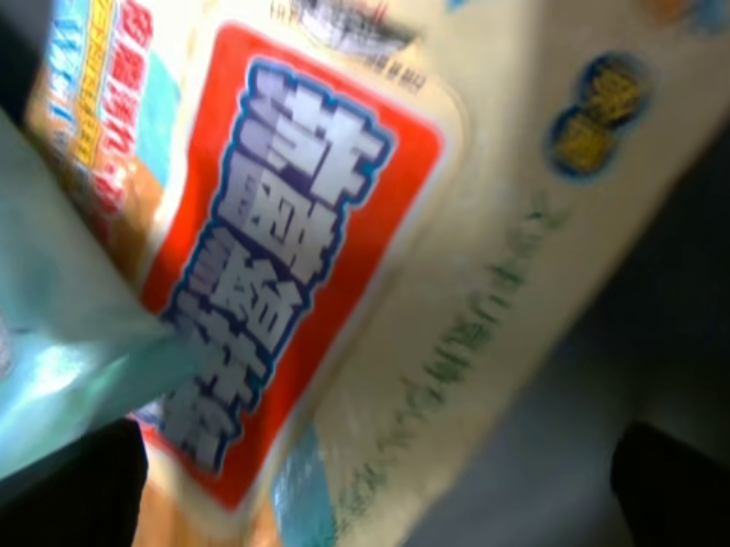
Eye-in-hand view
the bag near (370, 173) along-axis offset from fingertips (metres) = 0.009
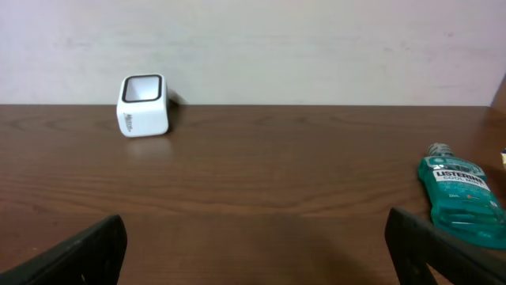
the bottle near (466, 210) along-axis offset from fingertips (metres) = 0.154
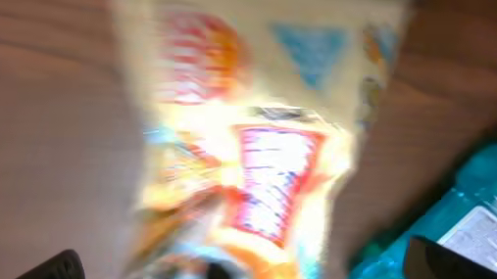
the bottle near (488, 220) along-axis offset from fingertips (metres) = 0.070
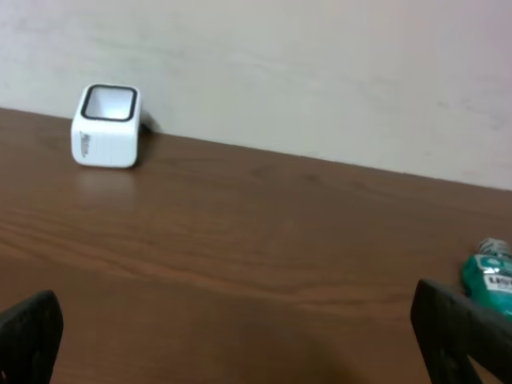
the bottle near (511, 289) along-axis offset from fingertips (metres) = 0.178
